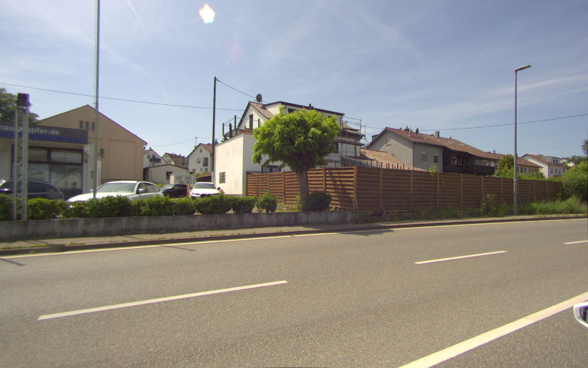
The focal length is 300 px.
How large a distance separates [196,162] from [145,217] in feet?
239

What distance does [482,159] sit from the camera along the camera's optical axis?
45400 millimetres

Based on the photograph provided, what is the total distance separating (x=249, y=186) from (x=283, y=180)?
4895 mm

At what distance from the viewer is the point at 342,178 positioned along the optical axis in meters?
12.6

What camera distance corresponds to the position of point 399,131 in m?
43.0

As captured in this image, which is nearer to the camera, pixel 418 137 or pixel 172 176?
pixel 418 137

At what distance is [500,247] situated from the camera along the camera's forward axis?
25.4 ft

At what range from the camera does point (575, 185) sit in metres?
20.7

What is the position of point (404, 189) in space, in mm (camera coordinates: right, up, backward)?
(4855, -142, -13501)

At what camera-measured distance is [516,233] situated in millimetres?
9874

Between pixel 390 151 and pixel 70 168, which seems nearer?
pixel 70 168

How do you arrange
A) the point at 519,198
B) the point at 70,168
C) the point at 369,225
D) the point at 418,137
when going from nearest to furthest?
the point at 369,225 → the point at 519,198 → the point at 70,168 → the point at 418,137

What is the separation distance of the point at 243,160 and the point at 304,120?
1142 centimetres

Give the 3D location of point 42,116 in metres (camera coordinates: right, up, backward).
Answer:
(-35.74, 9.41, -42.48)

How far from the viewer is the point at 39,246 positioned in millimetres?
6490

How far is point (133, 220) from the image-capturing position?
857cm

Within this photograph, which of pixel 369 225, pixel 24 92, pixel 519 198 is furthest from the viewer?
pixel 519 198

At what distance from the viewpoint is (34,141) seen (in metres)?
16.5

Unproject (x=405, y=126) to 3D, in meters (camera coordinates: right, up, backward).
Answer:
(16.92, 8.79, -46.55)

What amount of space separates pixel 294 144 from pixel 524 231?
859 centimetres

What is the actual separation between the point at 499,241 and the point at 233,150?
60.7ft

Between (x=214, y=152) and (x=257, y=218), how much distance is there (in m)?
18.3
